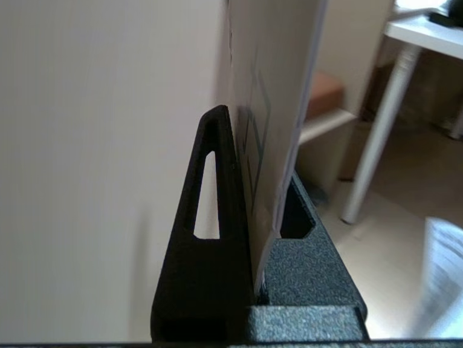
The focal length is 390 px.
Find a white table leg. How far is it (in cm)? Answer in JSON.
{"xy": [409, 55], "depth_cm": 105.6}
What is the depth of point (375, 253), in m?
1.289
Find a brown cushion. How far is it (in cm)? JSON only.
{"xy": [326, 98], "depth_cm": 116.0}
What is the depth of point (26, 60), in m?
0.385
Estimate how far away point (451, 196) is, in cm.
154.7
